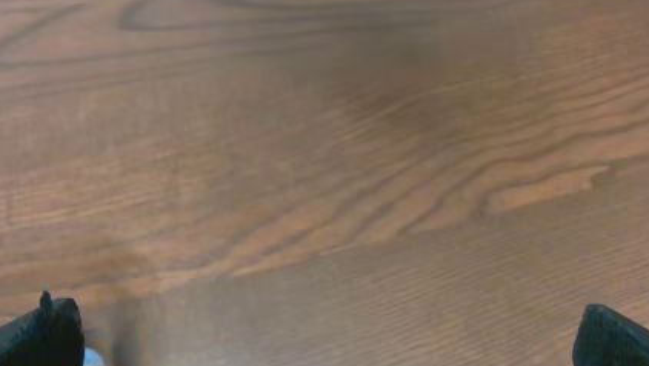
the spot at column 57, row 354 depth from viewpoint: 8.9 cm.
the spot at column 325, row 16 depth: 47.7 cm.
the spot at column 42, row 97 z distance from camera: 44.6 cm.
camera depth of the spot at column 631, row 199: 43.6 cm.
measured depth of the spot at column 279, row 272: 41.1 cm.
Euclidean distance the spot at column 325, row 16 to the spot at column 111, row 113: 21.8 cm.
